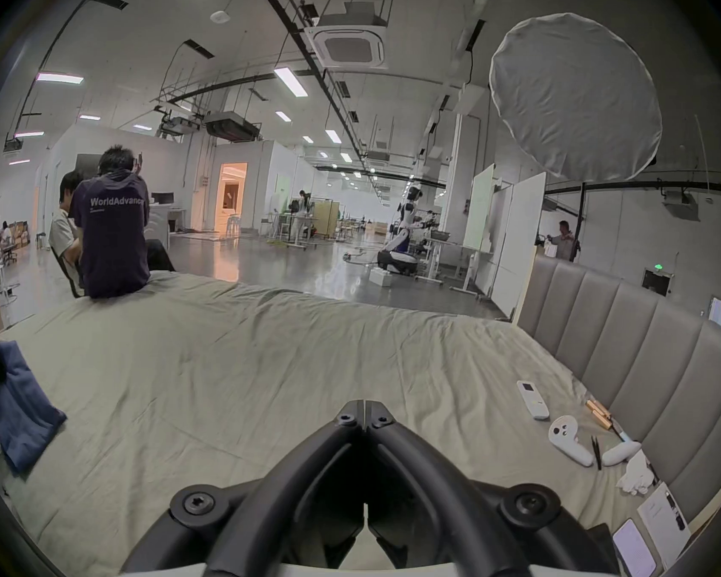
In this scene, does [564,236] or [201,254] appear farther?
[201,254]

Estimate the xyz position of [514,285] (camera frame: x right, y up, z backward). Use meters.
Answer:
(1.803, 0.058, -2.471)

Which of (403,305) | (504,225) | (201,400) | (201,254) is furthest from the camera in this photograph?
(201,254)

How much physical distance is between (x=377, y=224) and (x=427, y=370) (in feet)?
20.291

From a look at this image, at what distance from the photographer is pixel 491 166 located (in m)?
3.185

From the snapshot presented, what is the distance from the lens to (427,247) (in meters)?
4.729

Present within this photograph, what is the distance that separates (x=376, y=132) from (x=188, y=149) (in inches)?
225.25

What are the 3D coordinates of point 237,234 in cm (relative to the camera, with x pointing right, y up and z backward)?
(-340.9, 152.7, -609.5)

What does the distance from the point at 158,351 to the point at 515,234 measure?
3.373 m

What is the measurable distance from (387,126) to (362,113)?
32.44 inches

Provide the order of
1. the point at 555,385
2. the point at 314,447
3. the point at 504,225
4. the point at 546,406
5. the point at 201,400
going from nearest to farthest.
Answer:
the point at 314,447 < the point at 201,400 < the point at 546,406 < the point at 555,385 < the point at 504,225

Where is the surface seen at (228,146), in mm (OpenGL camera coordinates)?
(-4004, 4344, -5872)

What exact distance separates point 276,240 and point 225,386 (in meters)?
5.723

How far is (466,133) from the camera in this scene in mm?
4753

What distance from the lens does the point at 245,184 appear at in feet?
20.308

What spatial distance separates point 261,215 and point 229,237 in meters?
1.129

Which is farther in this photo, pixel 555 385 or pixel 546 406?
pixel 555 385

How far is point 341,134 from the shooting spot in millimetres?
6445

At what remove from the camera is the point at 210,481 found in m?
0.212

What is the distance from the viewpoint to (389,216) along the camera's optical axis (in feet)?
21.409

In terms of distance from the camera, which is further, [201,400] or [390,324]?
[390,324]

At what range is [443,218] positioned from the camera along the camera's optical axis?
527.3 centimetres

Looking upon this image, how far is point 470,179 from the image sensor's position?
4978mm
